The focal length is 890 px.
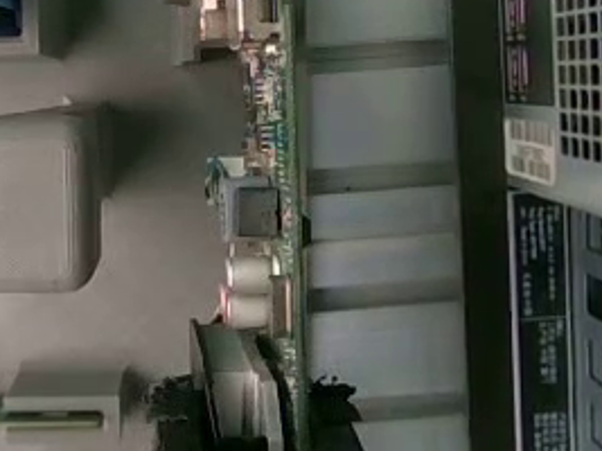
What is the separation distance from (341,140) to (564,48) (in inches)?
3.27

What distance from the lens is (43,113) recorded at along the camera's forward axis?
0.505ft

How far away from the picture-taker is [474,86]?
10.99 inches

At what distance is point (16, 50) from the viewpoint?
0.24 metres

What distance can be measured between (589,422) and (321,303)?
0.09 m

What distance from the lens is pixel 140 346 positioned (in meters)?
0.29

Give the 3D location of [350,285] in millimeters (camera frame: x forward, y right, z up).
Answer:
(302, 16, -20)

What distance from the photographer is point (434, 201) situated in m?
0.30

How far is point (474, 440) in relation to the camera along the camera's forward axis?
0.988 ft

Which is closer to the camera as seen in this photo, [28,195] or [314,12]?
[28,195]

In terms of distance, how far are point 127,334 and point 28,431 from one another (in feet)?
0.14

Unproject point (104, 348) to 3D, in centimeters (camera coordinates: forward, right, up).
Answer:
(29.0, -6.5, -4.0)

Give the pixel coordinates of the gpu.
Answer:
(262, 206)

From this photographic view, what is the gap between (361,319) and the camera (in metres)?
0.30

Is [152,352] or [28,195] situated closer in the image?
[28,195]

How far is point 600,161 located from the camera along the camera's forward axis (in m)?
0.22

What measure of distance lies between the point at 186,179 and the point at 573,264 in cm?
12.5
